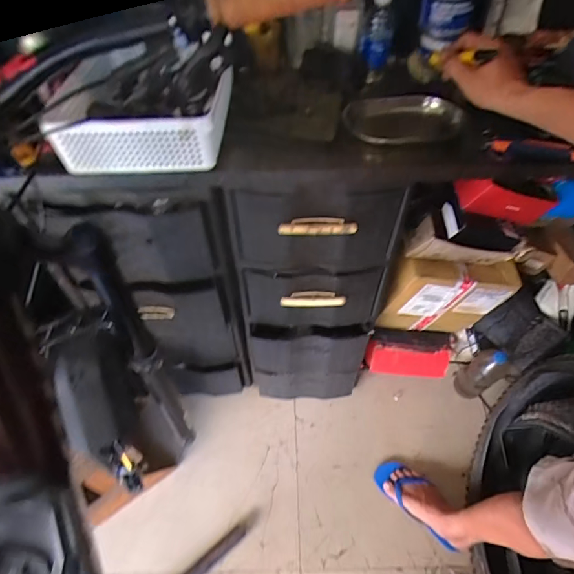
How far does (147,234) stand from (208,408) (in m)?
0.744

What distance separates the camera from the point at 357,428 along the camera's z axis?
123.5 cm

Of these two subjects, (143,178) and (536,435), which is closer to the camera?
(143,178)

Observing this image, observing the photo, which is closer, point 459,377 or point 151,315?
point 151,315

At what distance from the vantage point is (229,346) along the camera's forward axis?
1063 millimetres

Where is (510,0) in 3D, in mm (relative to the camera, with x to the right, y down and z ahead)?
(420, -538, 754)

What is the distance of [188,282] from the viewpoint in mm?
808

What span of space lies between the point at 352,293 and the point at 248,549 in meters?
0.725

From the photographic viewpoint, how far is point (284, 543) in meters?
1.048

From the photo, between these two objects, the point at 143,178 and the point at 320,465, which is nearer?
the point at 143,178

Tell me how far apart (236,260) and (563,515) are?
0.688 metres

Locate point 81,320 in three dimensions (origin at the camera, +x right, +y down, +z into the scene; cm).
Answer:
(-30.6, 5.0, 59.7)

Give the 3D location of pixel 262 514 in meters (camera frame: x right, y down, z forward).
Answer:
(-0.068, 0.619, 1.089)

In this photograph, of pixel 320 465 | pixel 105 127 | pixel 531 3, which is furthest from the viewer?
pixel 320 465

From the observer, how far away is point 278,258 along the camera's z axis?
0.810 metres

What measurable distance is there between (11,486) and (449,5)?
37.31 inches

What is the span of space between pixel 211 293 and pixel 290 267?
178 millimetres

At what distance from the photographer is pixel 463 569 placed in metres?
1.005

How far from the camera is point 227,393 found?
1.275 m

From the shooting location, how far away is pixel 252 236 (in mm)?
770

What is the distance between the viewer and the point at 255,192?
0.681 meters

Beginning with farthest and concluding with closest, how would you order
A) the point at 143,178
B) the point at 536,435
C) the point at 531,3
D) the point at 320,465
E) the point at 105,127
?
the point at 320,465, the point at 536,435, the point at 531,3, the point at 143,178, the point at 105,127

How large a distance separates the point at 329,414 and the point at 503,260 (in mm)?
672
